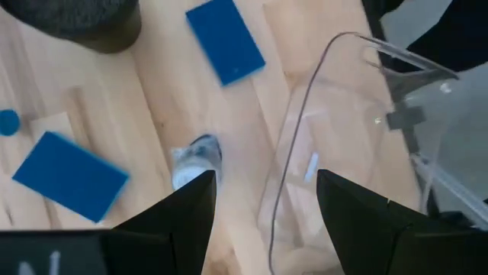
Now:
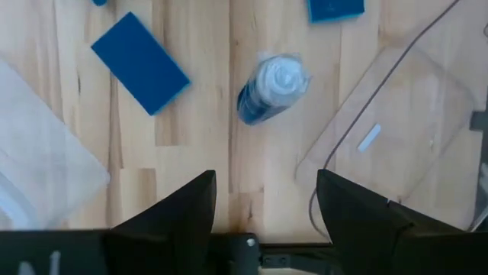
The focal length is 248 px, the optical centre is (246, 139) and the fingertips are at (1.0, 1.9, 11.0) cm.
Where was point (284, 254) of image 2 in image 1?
out of view
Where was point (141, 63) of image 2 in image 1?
[72, 176]
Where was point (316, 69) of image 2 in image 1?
[242, 123]
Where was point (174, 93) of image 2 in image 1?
[116, 193]
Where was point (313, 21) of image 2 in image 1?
[224, 85]
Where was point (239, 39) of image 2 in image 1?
[164, 120]
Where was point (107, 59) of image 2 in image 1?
[35, 184]
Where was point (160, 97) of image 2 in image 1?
[102, 201]
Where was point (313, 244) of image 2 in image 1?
out of view
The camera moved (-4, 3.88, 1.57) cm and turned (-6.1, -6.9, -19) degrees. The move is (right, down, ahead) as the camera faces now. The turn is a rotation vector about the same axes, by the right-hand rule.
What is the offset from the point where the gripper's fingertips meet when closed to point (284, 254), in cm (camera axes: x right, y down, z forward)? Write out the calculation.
Same point in image 1: out of view, so can't triangulate
Estimated depth ≈ 30.8 cm
Right of the camera = (x − centre x) × depth / focal length = (284 − 246) × 30.8 / 248 = 4.7 cm
Down from the camera = (y − centre y) × depth / focal length = (254 − 139) × 30.8 / 248 = 14.3 cm
From the fingertips = (right, down, depth) − fingertips = (4.7, 14.3, 30.8) − (1.0, 1.9, 11.0) = (3.7, 12.4, 19.8) cm
Is that point where the fingertips would close? no
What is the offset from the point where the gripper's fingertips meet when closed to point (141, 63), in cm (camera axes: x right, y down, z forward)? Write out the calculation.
Same point in image 1: (72, 176)
Lens distortion: small
Without the rotation = (72, 176) rotated by (6.1, 6.9, 19) degrees = (114, 98)
Parallax in y = 98 − 63 = 35 px
Pixels from centre = 98 − 139 = -41 px
Depth = (focal length × move down − pixels from centre × move ahead) / parallax = (248 × 3.88 − (-41) × 1.57) / 35 = (962.24 − (-64.37)) / 35 = 1026.61 / 35 = 29.3 cm
Right of the camera ≈ -12.5 cm
Down from the camera ≈ -9.2 cm
From the fingertips = (right, down, depth) − fingertips = (-12.5, -9.2, 29.3) − (1.0, 1.9, 11.0) = (-13.5, -11.1, 18.3) cm
Is that point where the fingertips would close? no
